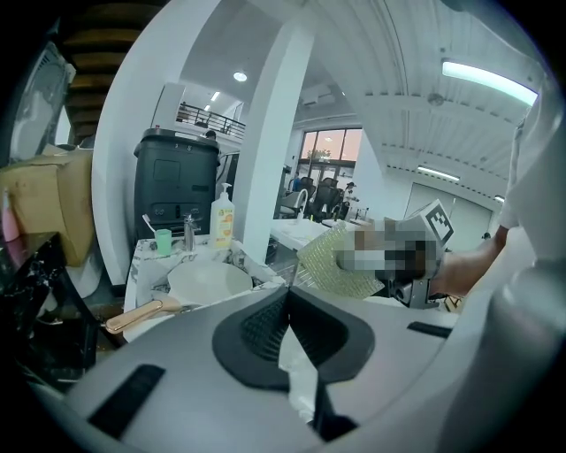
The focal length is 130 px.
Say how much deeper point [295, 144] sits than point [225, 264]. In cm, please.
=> 561.0 centimetres
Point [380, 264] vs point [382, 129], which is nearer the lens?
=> point [380, 264]
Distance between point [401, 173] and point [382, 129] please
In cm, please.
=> 307.4 centimetres
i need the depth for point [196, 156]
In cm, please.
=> 71.9 centimetres
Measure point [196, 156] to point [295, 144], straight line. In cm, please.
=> 667.1 centimetres
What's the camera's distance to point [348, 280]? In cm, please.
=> 17.3 centimetres
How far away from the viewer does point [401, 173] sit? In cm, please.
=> 398.5 centimetres
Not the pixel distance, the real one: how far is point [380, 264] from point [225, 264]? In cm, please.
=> 61.7 centimetres
